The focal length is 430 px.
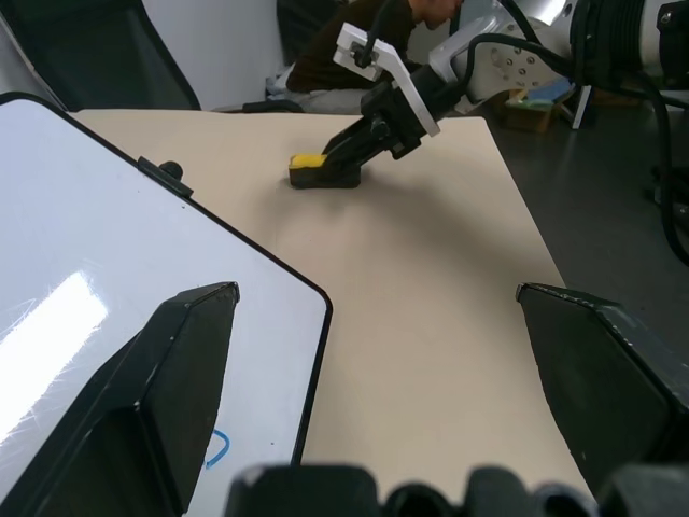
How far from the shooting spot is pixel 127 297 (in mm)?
180

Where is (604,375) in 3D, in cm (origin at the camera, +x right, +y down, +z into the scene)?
(4.4, 1.9, 7.0)

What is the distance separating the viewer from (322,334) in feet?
0.80

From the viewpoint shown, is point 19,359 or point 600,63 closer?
point 19,359

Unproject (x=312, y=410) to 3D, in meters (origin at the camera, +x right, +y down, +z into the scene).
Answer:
(-0.016, 0.075, 0.211)

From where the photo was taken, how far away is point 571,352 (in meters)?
0.08

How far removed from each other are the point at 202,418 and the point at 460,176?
396 millimetres

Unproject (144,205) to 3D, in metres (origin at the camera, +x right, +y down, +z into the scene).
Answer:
(-0.103, -0.029, 0.218)

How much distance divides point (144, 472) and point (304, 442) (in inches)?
5.52

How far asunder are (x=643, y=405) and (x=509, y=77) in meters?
0.31

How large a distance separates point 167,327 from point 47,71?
0.98m

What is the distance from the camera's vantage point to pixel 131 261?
0.19 metres

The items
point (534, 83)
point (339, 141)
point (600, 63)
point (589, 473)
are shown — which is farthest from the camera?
point (339, 141)

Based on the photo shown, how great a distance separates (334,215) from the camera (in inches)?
14.45

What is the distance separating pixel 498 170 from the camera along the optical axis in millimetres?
439

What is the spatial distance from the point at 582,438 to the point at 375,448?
13.4cm

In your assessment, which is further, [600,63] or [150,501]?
[600,63]

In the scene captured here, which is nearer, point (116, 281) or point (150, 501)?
point (150, 501)

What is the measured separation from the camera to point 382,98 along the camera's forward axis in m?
0.35

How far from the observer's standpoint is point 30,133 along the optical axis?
199mm

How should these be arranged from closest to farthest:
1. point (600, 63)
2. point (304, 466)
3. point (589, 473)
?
point (304, 466)
point (589, 473)
point (600, 63)

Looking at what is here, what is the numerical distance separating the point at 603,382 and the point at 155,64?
122.3 centimetres

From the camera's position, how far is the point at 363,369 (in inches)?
9.14
